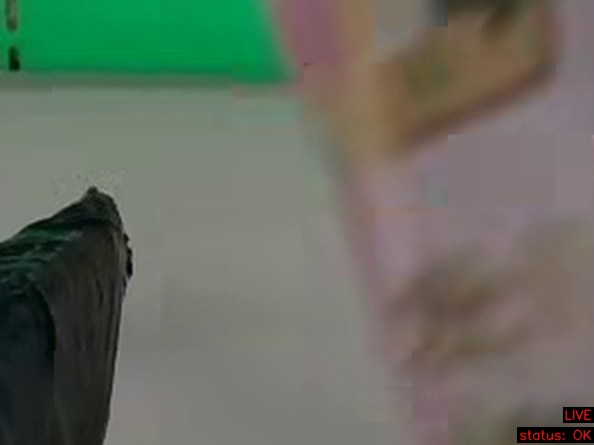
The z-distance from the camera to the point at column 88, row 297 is 8.9 centimetres.
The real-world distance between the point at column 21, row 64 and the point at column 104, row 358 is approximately 49.2 centimetres.
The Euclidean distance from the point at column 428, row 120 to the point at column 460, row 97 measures 0.7 centimetres.
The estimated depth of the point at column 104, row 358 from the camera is 9.4 centimetres.
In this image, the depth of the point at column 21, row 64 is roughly 54.7 centimetres.
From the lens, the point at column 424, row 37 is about 13.0 centimetres away.
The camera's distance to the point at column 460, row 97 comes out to 13.1 centimetres.
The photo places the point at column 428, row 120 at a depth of 13.6 centimetres.
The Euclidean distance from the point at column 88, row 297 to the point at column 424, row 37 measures 6.7 centimetres.
